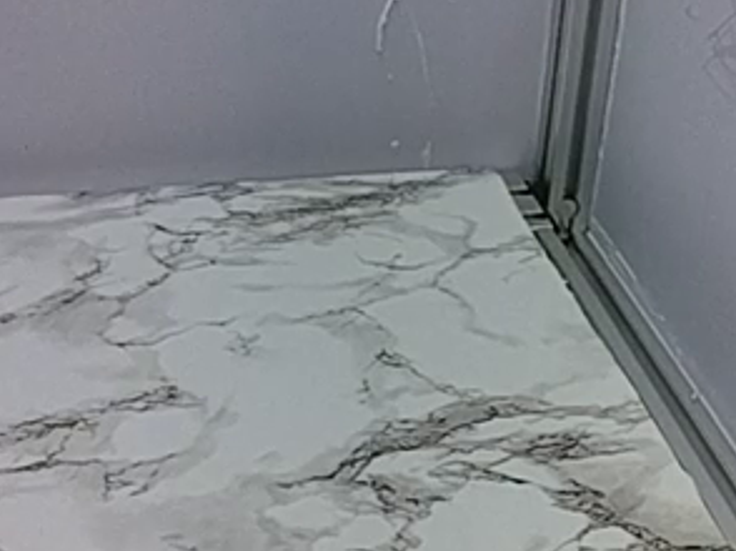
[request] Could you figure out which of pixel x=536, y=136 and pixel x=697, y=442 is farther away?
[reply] Pixel x=536, y=136.
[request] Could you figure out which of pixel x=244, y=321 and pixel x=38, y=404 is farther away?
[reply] Pixel x=244, y=321.
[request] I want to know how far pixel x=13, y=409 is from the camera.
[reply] 0.314 m.
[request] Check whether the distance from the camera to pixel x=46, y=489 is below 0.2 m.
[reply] No.
